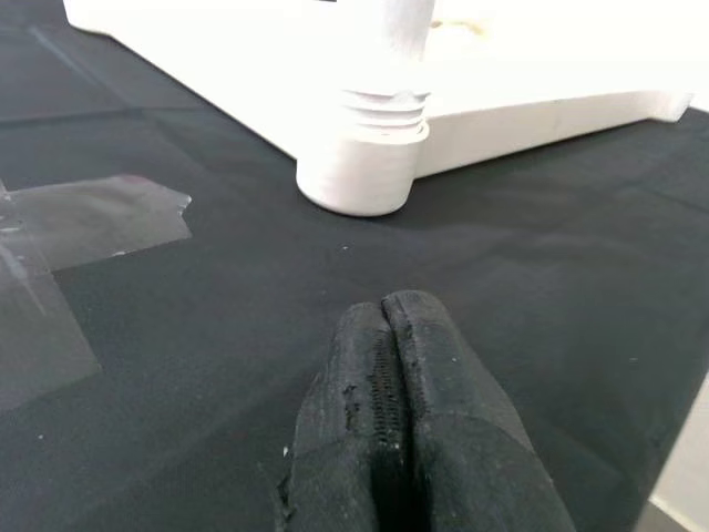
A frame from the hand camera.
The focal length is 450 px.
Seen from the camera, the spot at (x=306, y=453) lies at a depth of 6.3 centimetres.
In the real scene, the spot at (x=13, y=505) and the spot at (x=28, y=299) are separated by 6.2 centimetres, point to point.
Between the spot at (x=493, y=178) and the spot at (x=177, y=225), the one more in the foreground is the spot at (x=177, y=225).
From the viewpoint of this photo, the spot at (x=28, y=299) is 13.1 centimetres away.
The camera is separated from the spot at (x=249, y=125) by 25.5 centimetres.
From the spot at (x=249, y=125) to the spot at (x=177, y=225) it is 10.4 centimetres.
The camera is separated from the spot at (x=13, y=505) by 9.1 centimetres.
